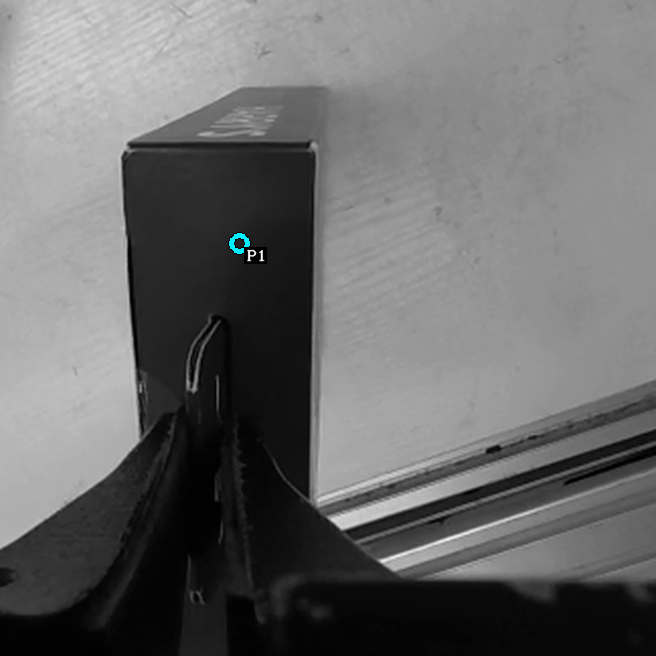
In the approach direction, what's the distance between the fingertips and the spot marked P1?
1.1 inches.
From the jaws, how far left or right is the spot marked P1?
0.2 inches right.
